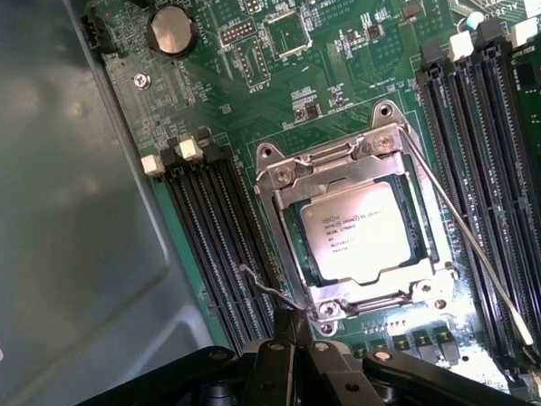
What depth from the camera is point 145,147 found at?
0.18 m

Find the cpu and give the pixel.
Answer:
[360, 231]

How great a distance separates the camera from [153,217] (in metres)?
0.18

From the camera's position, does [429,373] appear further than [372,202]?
No

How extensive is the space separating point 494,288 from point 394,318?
47 mm

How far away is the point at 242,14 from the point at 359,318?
0.512 ft

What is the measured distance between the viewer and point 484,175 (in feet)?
0.51

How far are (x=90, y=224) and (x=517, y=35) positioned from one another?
174mm

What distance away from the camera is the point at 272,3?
6.23 inches

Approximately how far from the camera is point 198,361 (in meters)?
0.10

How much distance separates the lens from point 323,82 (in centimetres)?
16.1

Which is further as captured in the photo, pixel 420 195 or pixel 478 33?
pixel 420 195

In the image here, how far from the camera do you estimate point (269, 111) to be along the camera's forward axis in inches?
6.61

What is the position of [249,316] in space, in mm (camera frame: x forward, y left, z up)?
(190, 11, -61)

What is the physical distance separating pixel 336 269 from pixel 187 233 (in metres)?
0.08

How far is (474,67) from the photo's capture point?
0.473 ft

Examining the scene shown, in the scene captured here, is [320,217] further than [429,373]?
Yes

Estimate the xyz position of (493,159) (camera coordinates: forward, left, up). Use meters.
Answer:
(0.152, -0.095, 0.019)
